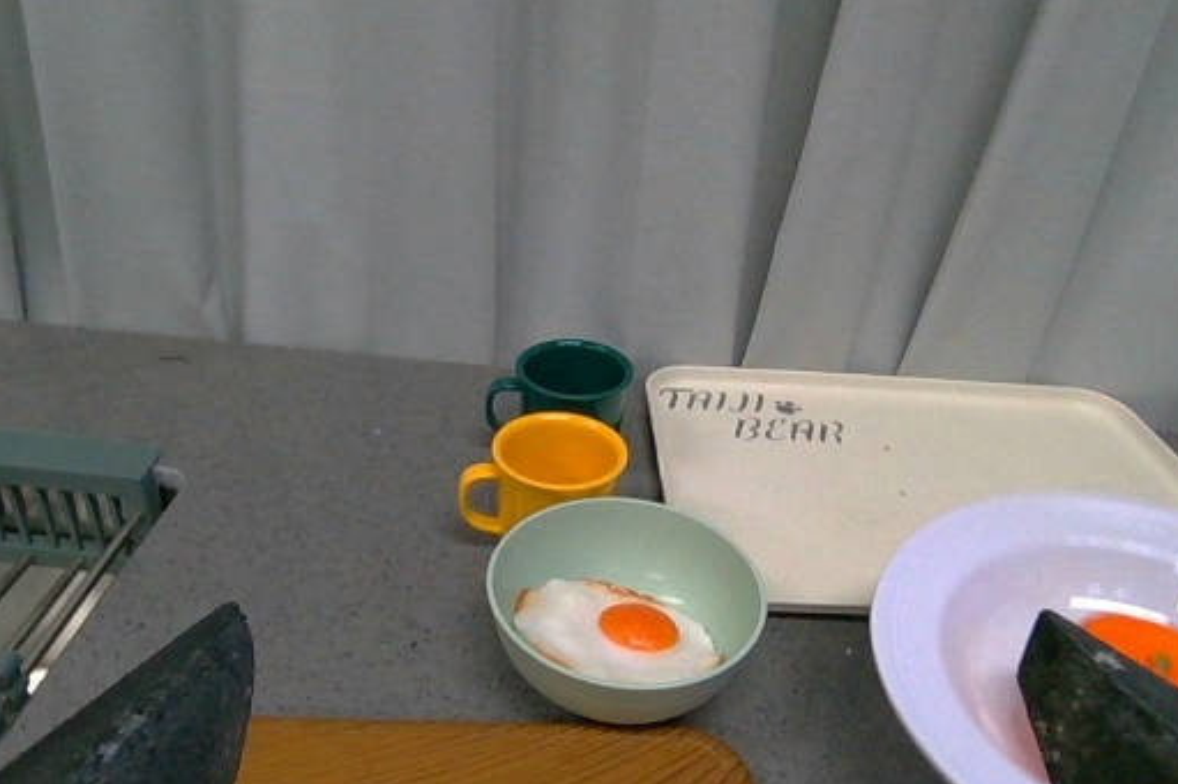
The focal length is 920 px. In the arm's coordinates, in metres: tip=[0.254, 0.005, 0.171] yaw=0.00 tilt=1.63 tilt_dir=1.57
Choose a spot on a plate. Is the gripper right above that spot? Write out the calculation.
Plate: at (964, 589)
Going straight down, the gripper lands: below the picture
Gap right in the picture ≈ 0.197 m
Gap up in the picture ≈ 0.281 m
Picture right, in the arm's axes = (cos(yaw), sin(yaw)) = (cos(0.00), sin(0.00)) = (1.000, 0.000)
Picture up, in the arm's axes = (-sin(yaw), cos(yaw)) = (0.000, 1.000)
Move = gap right × picture right + gap up × picture up = 0.197 × (1.000, 0.000) + 0.281 × (0.000, 1.000) = (0.197, 0.281) m
Goal = tip + move = (0.254, 0.005) + (0.197, 0.281) = (0.451, 0.286) m
Length of the move = √(0.197² + 0.281²) = 0.343 m
Lined up (within 0.02 m)? 0.343 ≥ 0.02, so no
